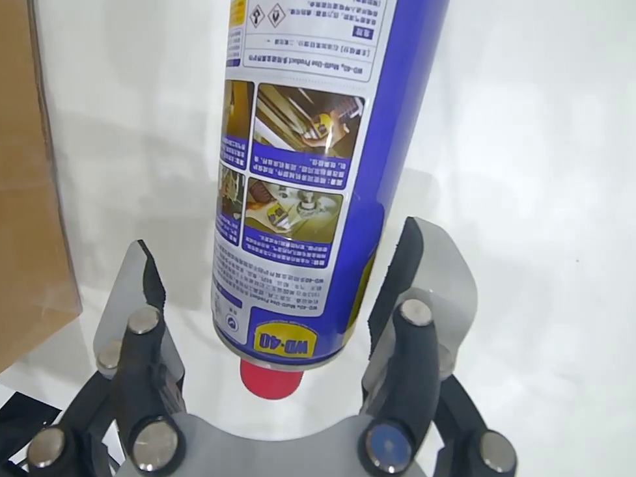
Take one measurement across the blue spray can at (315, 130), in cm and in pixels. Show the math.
Physical size ~ 5.8 cm
Edges: (222, 122), (409, 140)
Apparent size = sqrt((409 - 222)**2 + (140 - 122)**2) = 188 px
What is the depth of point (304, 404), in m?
0.212
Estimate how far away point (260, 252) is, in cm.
10.4
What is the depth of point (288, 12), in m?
0.079
